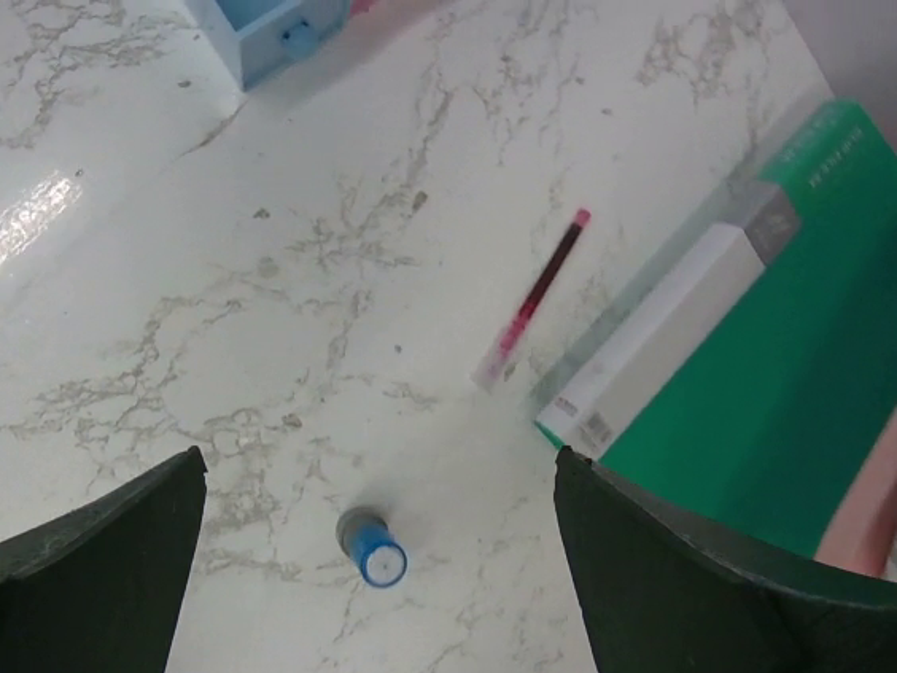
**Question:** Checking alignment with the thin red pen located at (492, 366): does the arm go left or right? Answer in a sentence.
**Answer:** To center on the thin red pen, the arm must translate right.

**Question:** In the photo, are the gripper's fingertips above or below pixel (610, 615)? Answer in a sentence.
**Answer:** The gripper's fingertips appear above pixel (610, 615) in the photo.

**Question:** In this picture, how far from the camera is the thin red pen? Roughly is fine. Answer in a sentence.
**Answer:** Measured from the camera, the thin red pen is 0.42m away.

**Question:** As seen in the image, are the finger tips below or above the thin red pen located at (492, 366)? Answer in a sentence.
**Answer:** The finger tips appear below the thin red pen located at (492, 366) in the image.

